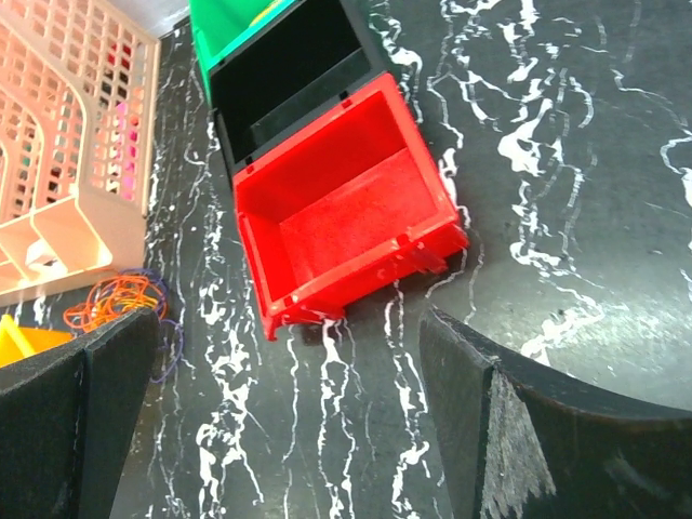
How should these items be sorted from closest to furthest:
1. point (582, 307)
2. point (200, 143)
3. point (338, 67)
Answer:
point (582, 307)
point (338, 67)
point (200, 143)

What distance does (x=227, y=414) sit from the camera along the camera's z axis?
1.352 feet

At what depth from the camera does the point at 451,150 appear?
1.227ft

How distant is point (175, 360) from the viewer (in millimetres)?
452

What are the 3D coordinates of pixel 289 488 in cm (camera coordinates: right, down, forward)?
(-4.6, 18.2, 36.7)

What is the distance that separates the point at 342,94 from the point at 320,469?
282 mm

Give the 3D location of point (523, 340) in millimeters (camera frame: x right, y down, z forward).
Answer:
(116, 53, 318)

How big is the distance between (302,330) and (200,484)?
17.0cm

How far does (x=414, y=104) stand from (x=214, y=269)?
0.243 meters

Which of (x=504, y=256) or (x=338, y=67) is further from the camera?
(x=338, y=67)

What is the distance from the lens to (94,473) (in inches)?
3.90

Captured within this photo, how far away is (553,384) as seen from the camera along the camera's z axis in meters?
0.084

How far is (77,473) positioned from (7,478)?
0.94 inches

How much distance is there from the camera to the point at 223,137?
1.445 feet

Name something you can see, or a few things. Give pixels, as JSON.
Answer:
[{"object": "cables", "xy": [112, 300]}]

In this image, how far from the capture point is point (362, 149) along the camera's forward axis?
0.372 metres

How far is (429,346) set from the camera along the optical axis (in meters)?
0.136
